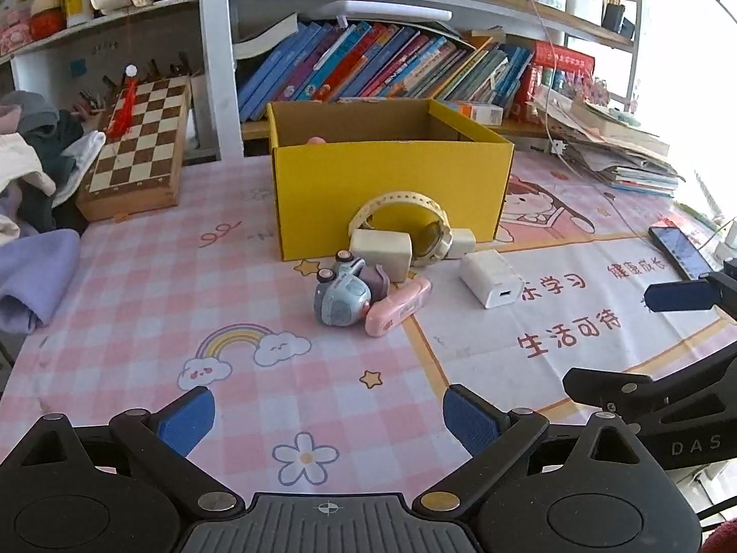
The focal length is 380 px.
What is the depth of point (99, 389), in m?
0.25
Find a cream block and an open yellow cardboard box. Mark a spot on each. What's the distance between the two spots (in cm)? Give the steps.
Cream block: at (380, 248), depth ≈ 32.2 cm
Open yellow cardboard box: at (390, 185), depth ≈ 33.6 cm
Difference across the image ≈ 6.3 cm
Depth difference = 33.6 − 32.2 = 1.4 cm
Total distance = √(difference across the image² + depth difference²) = √(6.3² + 1.4²) = 6.5 cm
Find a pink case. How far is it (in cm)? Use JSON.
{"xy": [398, 305], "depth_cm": 29.3}
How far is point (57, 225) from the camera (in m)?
0.40
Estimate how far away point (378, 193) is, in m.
0.34
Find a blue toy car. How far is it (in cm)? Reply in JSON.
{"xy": [341, 295], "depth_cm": 28.2}
